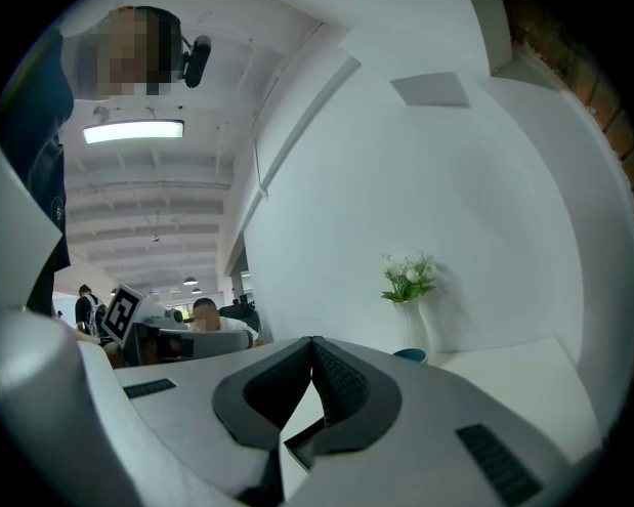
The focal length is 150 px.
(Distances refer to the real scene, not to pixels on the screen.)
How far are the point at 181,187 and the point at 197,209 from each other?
98.4cm

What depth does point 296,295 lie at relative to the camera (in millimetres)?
1089

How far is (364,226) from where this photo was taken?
2.080ft

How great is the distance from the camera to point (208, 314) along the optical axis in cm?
91.0

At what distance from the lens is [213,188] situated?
2.560 meters

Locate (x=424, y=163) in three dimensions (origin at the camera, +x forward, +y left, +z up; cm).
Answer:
(41.8, -36.2, 30.4)

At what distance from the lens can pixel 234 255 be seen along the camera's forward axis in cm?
301.5

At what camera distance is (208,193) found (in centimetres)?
289.9

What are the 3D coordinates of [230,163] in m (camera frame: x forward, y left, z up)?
(2.386, 1.569, 1.663)

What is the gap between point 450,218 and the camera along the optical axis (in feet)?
1.249

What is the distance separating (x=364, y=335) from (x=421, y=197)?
2.013ft

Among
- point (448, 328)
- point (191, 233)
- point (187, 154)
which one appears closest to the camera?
point (448, 328)

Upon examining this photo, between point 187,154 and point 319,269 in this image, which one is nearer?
point 319,269

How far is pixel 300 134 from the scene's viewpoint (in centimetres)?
95.3

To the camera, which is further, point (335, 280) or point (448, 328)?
point (335, 280)

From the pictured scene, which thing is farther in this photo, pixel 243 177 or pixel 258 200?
pixel 243 177

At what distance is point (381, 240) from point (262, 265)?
4.368 ft

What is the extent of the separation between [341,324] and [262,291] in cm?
116.4

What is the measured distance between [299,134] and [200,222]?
4.015 m

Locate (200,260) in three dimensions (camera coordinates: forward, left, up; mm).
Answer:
(4282, 3774, -220)

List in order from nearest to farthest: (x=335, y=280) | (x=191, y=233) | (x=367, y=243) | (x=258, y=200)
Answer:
(x=367, y=243)
(x=335, y=280)
(x=258, y=200)
(x=191, y=233)

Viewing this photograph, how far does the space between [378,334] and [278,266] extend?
964 mm

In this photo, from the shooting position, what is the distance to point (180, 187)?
222.8cm
